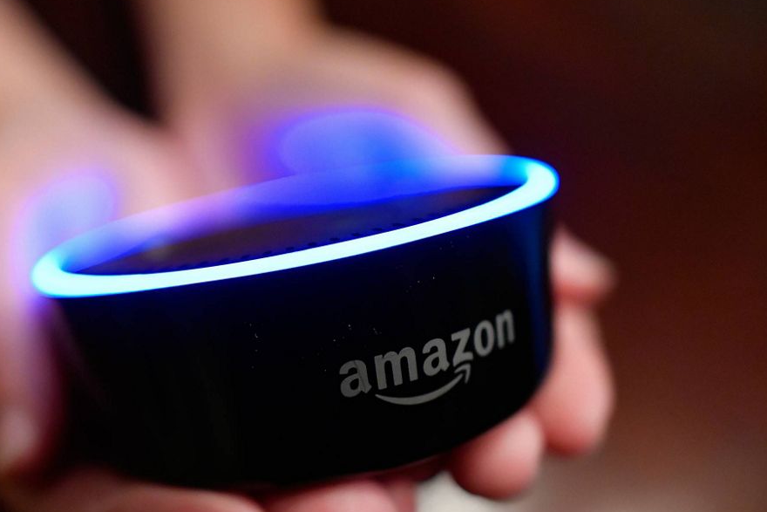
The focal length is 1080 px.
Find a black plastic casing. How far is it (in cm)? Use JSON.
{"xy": [298, 352], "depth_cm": 16.2}
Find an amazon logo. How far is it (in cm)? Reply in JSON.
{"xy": [431, 364], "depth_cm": 16.7}
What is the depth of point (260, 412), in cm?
16.5
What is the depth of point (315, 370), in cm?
16.3
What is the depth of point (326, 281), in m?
0.158
